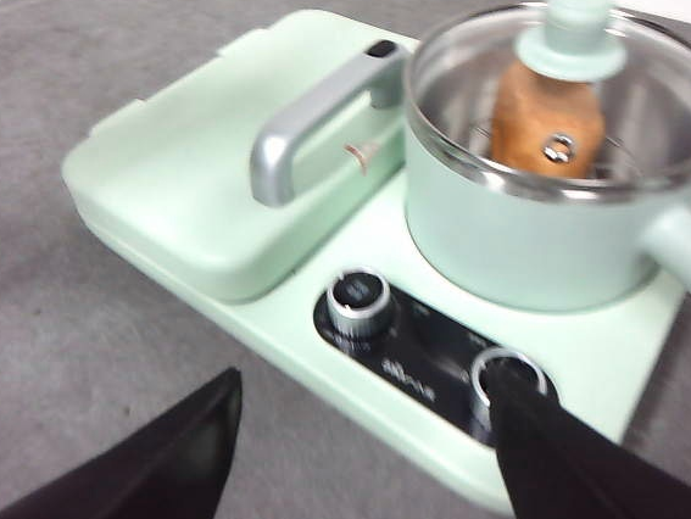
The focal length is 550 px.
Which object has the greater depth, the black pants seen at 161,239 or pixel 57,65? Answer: Black pants not visible.
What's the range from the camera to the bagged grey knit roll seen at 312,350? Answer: Not in view.
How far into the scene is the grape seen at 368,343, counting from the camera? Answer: Grape not found.
Straight-line distance, the lid seen at 574,22 to pixel 50,273? Answer: About 377 mm.
